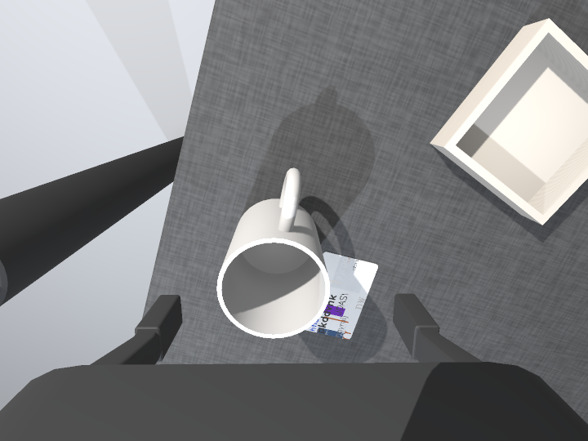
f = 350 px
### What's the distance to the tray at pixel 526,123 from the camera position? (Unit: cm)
about 29.0 cm

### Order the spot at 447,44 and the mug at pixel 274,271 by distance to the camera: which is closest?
the spot at 447,44

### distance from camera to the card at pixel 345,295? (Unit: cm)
about 33.9 cm

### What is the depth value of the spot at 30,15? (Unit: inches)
about 37.3 in

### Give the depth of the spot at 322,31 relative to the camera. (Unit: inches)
about 10.5 in

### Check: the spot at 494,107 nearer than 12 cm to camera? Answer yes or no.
no

